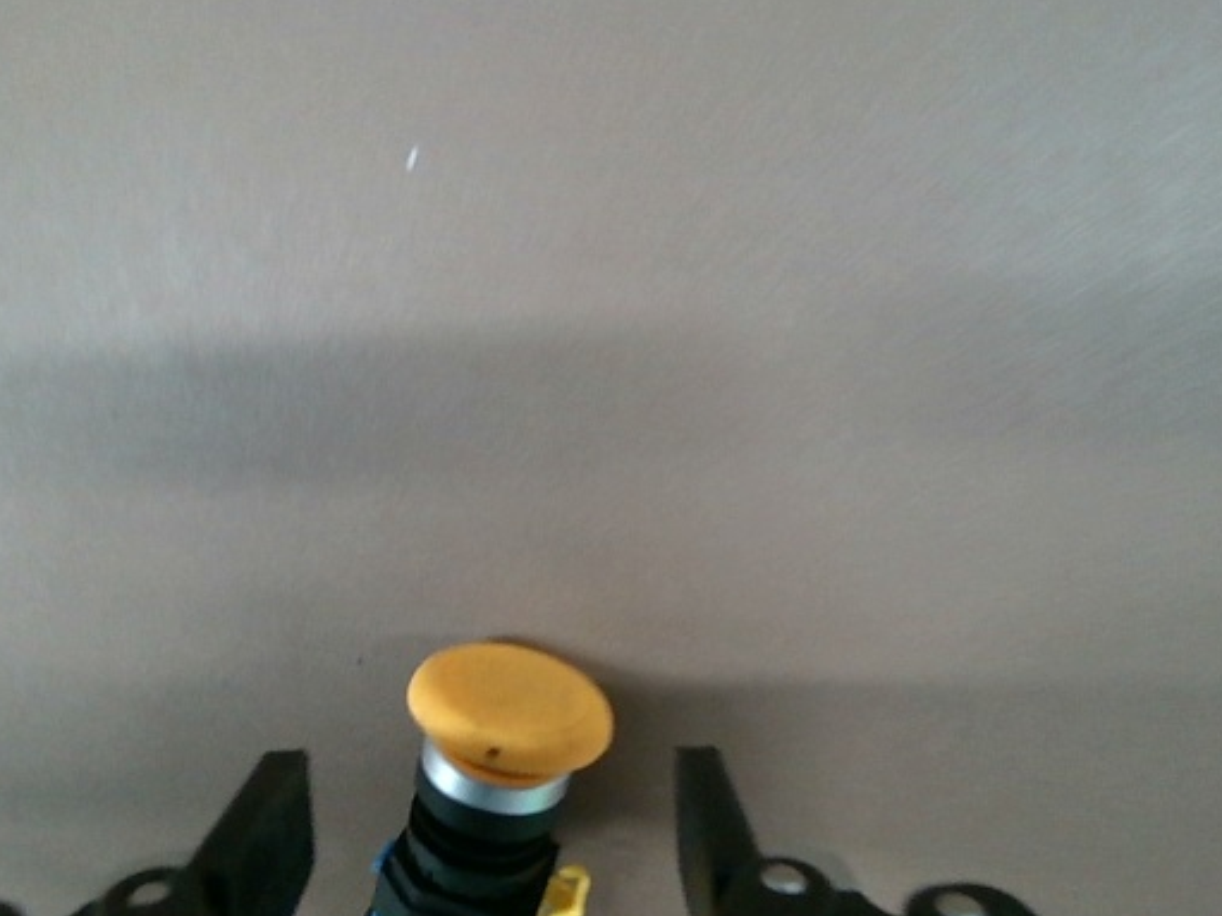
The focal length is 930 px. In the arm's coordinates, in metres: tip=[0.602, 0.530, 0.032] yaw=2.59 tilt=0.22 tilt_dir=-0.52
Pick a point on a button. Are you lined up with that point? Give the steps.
Button: at (508, 706)
Where the gripper would land: (492, 785)
Error right in the image ≈ 0.001 m
Error up in the image ≈ 0.012 m
Image right, in the arm's axes = (cos(yaw), sin(yaw)) = (cos(2.59), sin(2.59)) = (-0.852, 0.524)
Image up, in the arm's axes = (-sin(yaw), cos(yaw)) = (-0.524, -0.852)
Move = error right · image right + error up · image up = 0.001 · (-0.852, 0.524) + 0.012 · (-0.524, -0.852) = (-0.007, -0.010) m
Target = tip + move = (0.602, 0.530) + (-0.007, -0.010) = (0.595, 0.520) m
Length of the move = √((-0.007)² + (-0.010)²) = 0.012 m
Lined up (within 0.02 m)? 0.012 < 0.02, so yes
